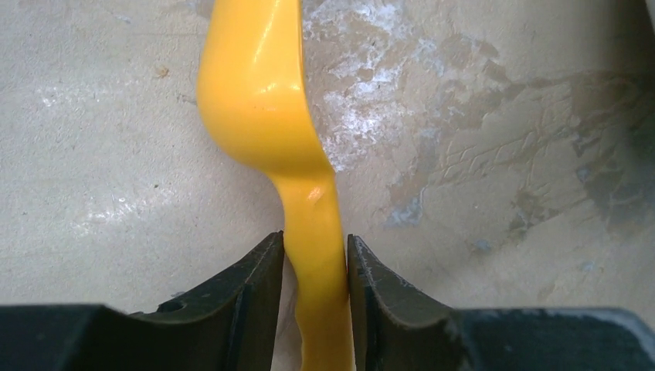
(1) Tell me: the spot at (x=174, y=246) or the yellow scoop at pixel (x=258, y=93), which is nearer the camera?
Solution: The yellow scoop at pixel (x=258, y=93).
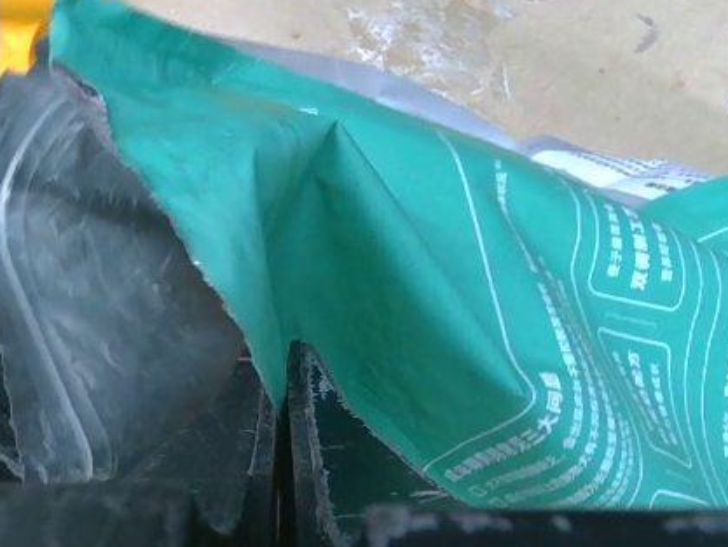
(2) Tell me: the spot at (x=220, y=462) or the spot at (x=618, y=14), which is nearer the camera?
Solution: The spot at (x=220, y=462).
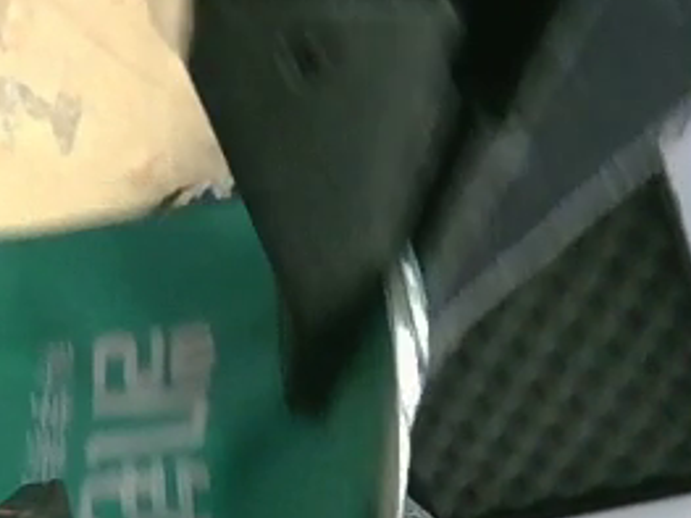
(3) Tell me: the spot at (x=387, y=372) or the spot at (x=253, y=298), which is nearer the camera?
Solution: The spot at (x=387, y=372).
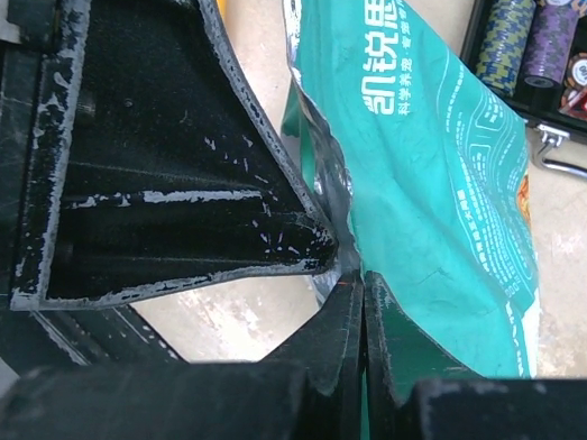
(4) Tell me: the spot at (x=222, y=193) or the spot at (x=185, y=308), which is nearer the camera?
Solution: The spot at (x=222, y=193).
